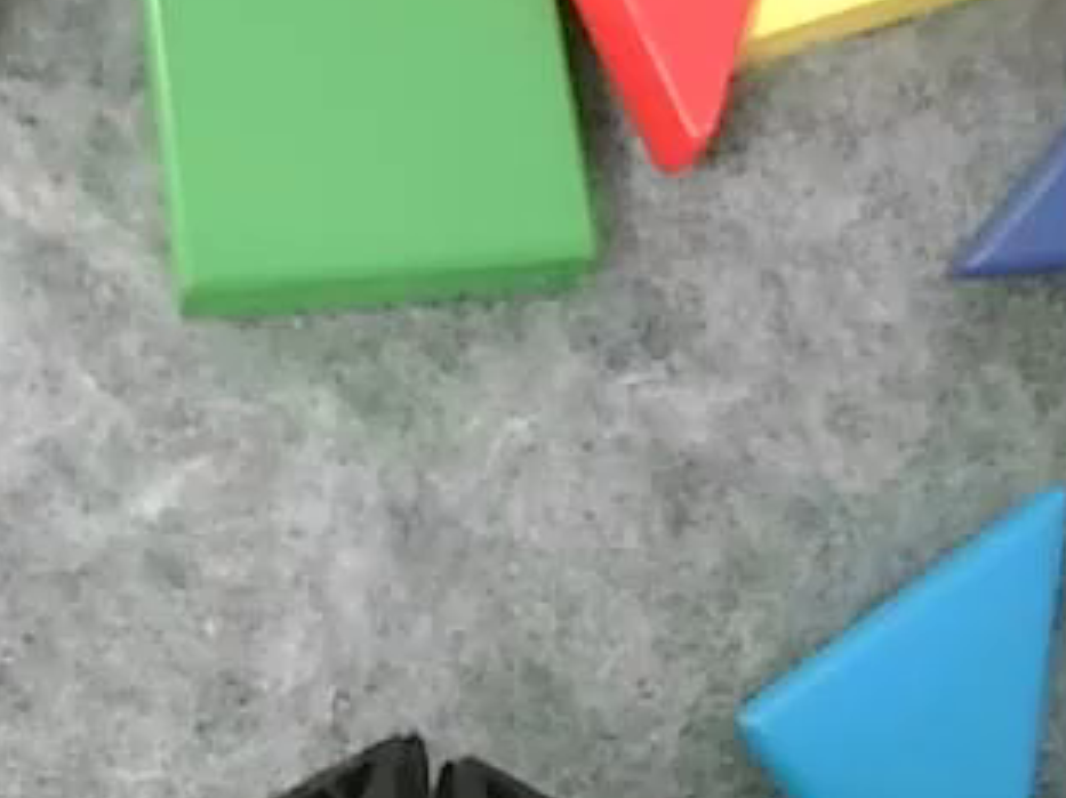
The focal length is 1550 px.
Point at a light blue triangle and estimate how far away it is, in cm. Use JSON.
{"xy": [927, 744], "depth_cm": 12.8}
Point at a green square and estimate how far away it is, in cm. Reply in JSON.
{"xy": [368, 94], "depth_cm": 13.1}
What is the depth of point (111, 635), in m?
0.135
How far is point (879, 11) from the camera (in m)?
0.140
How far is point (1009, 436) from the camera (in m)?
0.139
